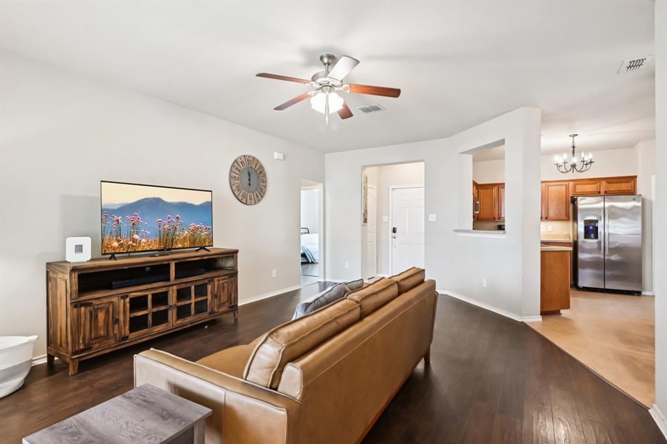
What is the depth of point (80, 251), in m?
2.984
